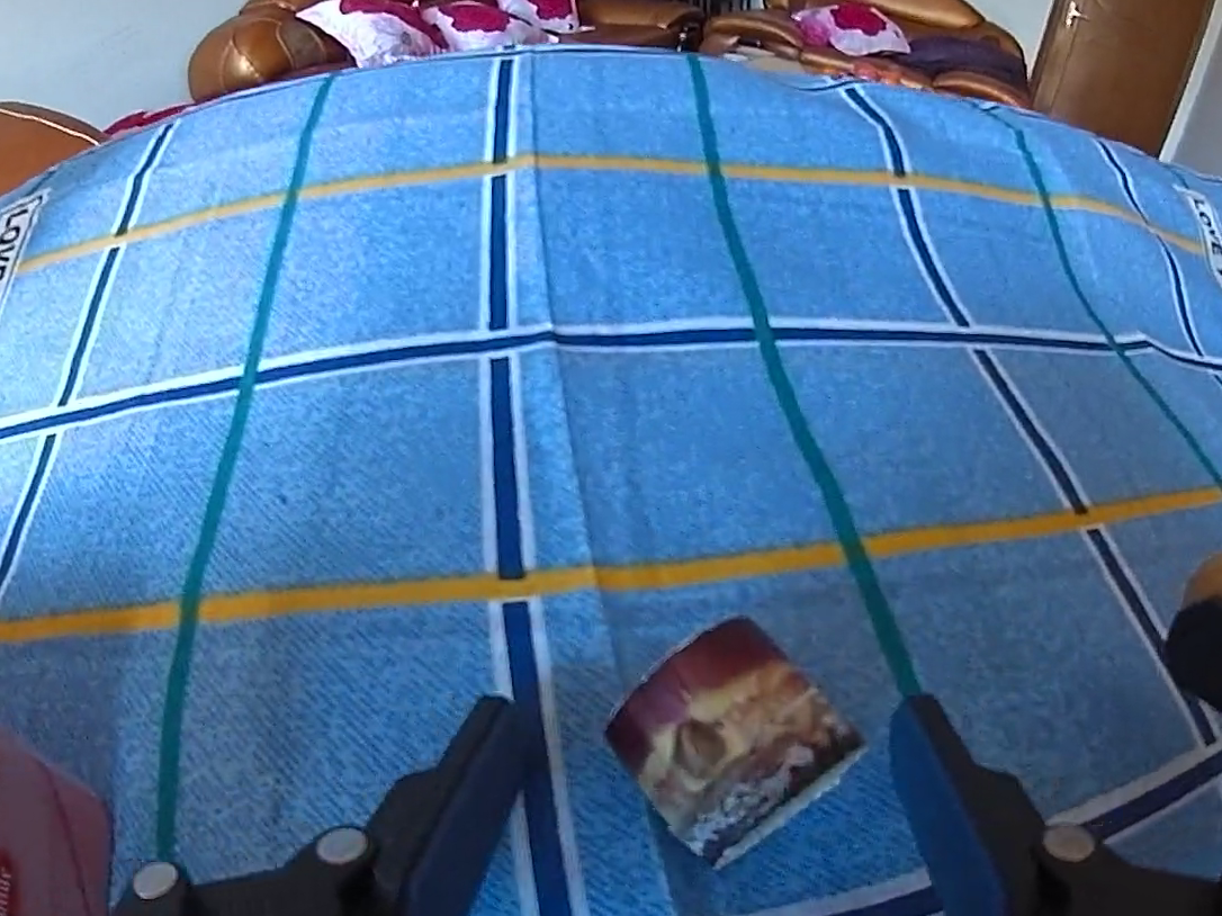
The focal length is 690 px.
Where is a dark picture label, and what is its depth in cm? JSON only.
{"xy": [734, 741], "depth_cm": 9.6}
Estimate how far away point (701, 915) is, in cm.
10.4
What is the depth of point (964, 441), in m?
0.190
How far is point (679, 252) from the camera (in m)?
0.209
